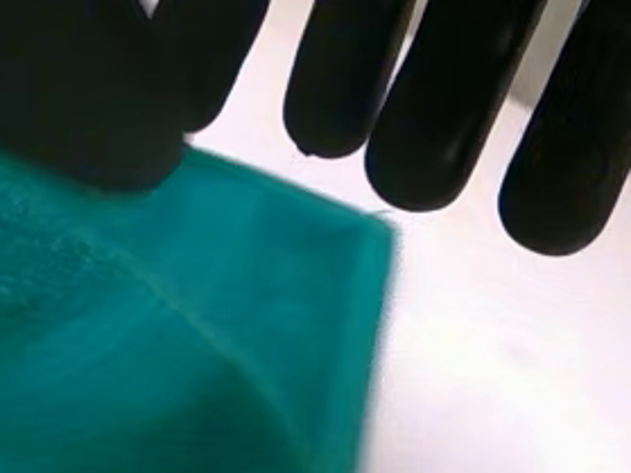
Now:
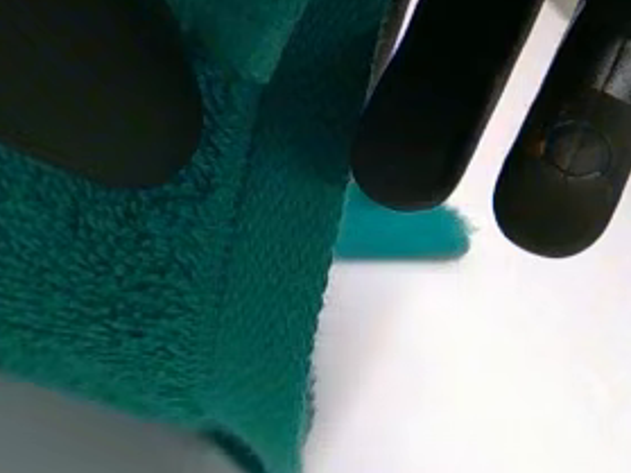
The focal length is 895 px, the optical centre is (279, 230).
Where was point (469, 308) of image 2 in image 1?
out of view
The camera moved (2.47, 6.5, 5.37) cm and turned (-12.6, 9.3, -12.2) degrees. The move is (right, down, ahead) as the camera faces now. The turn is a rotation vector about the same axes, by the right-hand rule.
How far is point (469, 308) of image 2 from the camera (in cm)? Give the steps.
In image 1: out of view, so can't triangulate
Depth ≈ 30.0 cm
